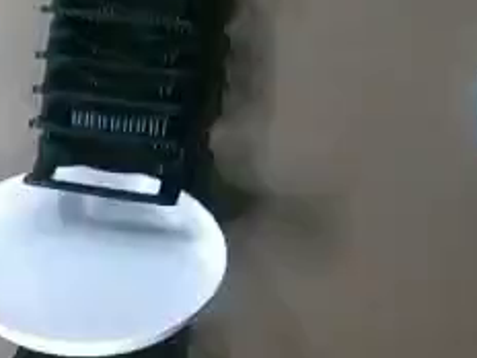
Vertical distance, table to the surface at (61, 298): 12 cm
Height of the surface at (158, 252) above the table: 6 cm
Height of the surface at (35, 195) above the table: 4 cm
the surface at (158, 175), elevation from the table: 4 cm
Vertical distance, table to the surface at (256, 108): 0 cm
